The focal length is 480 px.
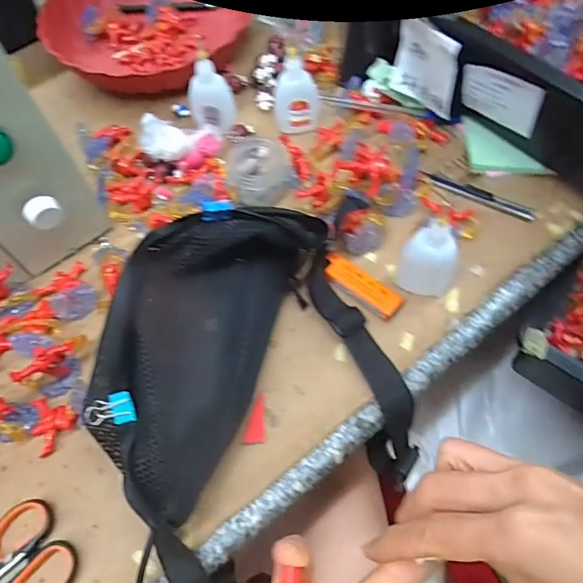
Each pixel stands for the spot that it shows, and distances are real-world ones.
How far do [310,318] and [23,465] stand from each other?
0.25 meters

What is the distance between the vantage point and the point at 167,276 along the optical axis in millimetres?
317

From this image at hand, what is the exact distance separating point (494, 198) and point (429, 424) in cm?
29.5

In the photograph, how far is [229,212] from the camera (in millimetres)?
344

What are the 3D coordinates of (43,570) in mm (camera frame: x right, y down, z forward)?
(-170, 191, 327)

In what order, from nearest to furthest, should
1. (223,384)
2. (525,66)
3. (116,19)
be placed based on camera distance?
(223,384) → (525,66) → (116,19)

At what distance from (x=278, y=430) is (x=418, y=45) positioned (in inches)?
15.01

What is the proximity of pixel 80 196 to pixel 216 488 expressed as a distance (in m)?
0.27

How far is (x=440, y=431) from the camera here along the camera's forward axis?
590 millimetres

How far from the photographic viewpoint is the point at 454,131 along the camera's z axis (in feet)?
1.65

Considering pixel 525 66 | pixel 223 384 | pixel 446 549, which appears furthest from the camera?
pixel 525 66

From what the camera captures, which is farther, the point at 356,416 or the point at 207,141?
the point at 207,141

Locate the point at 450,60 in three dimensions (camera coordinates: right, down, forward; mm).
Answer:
(142, -206, 426)

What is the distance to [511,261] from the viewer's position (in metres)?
0.43

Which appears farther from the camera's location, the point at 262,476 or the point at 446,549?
the point at 262,476

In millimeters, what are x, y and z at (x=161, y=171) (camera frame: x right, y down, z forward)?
(-131, -120, 481)

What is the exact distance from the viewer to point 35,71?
0.54 meters

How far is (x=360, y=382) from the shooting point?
37.7 cm

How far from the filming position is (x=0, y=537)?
1.103ft

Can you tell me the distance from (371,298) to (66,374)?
26.2 centimetres

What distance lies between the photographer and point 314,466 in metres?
0.36

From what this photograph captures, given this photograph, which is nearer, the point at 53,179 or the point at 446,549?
the point at 446,549

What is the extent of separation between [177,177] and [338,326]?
234 mm
